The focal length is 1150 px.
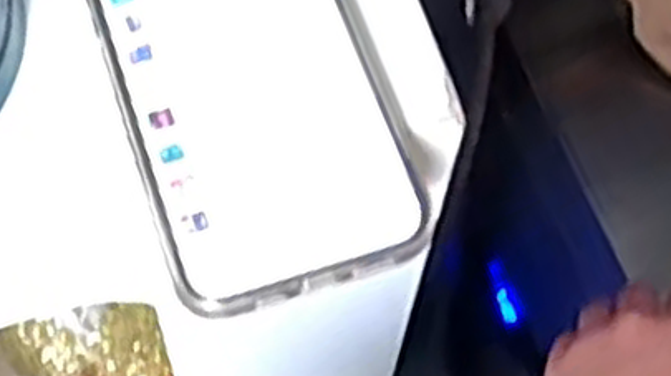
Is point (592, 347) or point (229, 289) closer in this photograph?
point (229, 289)

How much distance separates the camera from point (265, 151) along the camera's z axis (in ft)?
1.156

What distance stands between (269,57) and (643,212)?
0.309 metres

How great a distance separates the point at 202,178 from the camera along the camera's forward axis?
34.6 centimetres

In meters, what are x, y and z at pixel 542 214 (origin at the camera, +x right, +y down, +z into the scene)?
(0.129, 0.016, 0.718)

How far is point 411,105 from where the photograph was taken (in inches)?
14.60

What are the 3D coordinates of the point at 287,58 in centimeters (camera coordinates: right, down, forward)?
(-1.5, -4.1, 36.7)

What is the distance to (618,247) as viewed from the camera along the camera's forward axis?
1.992 ft

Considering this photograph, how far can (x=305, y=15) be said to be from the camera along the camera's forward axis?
373 millimetres

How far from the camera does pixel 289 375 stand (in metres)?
1.257

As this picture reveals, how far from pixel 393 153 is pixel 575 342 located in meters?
0.183

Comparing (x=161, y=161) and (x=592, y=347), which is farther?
(x=592, y=347)

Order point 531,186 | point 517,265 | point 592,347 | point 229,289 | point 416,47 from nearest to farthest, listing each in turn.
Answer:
1. point 229,289
2. point 416,47
3. point 592,347
4. point 531,186
5. point 517,265

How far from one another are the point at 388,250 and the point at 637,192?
0.313 meters

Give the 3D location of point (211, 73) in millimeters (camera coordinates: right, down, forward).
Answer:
(-39, -36, 363)

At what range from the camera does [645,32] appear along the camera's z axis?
64.7cm

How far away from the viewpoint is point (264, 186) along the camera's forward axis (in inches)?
13.66

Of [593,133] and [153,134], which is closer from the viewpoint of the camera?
[153,134]

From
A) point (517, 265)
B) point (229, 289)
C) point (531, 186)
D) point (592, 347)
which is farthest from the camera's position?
point (517, 265)

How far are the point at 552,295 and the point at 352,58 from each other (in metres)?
0.433

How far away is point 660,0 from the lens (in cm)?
63.6

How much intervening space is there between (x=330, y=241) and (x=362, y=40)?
7.7cm

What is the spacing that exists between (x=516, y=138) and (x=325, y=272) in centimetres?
39.5
